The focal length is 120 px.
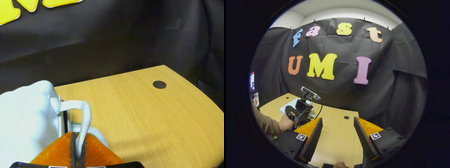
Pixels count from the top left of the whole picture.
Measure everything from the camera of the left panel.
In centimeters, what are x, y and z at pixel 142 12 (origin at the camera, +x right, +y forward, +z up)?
(14.5, 39.9, 31.8)

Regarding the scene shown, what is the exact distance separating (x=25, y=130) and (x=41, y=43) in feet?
1.163

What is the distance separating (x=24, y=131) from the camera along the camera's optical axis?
0.111 metres

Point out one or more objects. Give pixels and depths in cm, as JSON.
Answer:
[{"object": "suitcase", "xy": [10, 134], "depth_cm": 10.3}, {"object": "wooden table", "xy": [161, 127], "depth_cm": 28.1}]

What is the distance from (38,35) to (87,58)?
0.677 feet

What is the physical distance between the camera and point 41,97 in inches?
6.23

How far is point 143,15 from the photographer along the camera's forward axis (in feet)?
1.339

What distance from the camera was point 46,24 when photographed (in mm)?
317

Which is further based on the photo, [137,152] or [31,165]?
[137,152]

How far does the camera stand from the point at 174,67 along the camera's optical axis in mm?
614

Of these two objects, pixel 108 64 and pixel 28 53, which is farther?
pixel 108 64

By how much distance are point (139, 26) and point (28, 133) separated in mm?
509

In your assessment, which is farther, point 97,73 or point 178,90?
point 97,73

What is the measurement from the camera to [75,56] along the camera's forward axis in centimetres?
42.1

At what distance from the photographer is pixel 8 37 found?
282 mm

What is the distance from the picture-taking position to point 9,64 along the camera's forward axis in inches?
13.28

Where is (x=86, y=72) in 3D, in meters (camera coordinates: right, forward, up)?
(-0.102, 0.477, 0.053)

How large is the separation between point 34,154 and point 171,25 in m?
0.665
